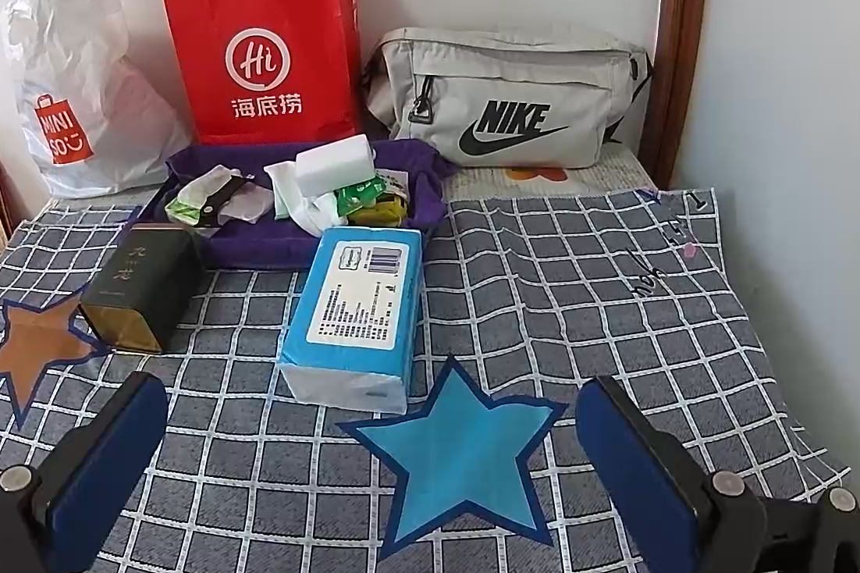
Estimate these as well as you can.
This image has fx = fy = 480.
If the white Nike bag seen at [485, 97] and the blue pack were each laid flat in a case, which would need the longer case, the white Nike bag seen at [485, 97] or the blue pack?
The white Nike bag
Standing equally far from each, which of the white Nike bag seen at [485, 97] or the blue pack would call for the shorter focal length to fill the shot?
The white Nike bag
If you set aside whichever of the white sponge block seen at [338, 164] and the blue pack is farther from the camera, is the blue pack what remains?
Yes
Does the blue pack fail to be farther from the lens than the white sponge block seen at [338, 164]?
Yes
